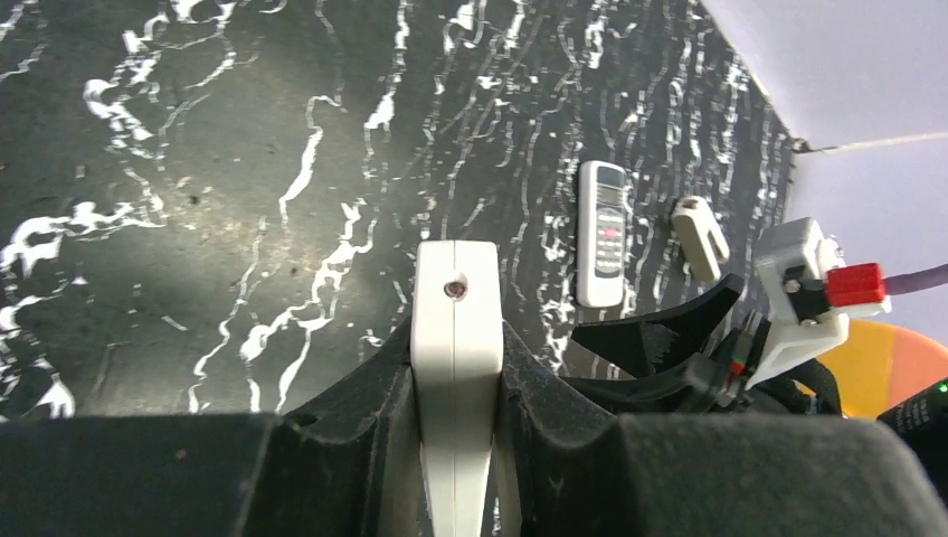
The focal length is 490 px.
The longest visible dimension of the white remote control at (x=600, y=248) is 13.3cm.
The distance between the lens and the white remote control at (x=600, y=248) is 44.2cm.
